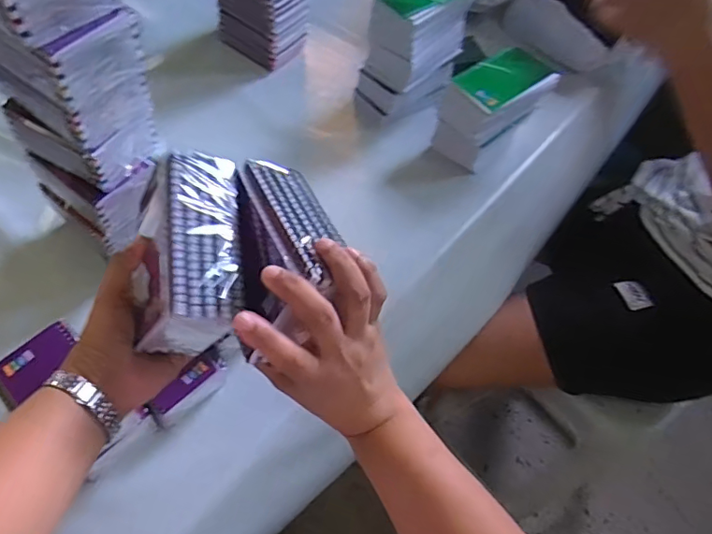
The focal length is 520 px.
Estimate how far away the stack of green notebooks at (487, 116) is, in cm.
77.2
